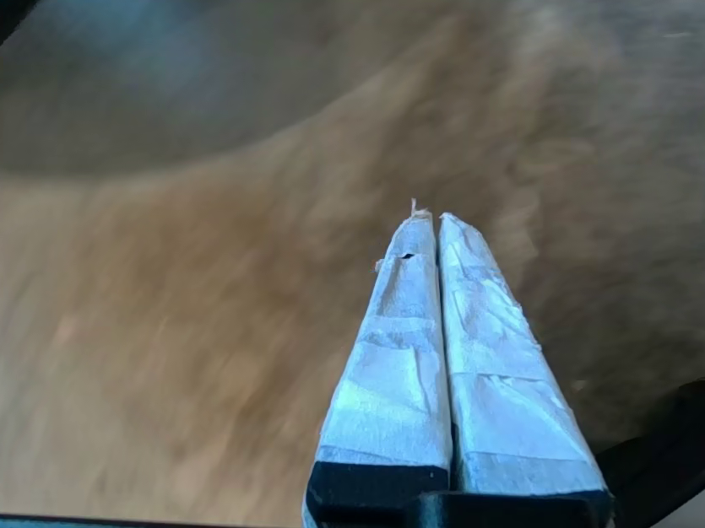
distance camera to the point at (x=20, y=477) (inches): 24
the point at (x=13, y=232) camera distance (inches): 24
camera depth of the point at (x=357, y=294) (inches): 22
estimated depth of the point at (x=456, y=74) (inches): 22
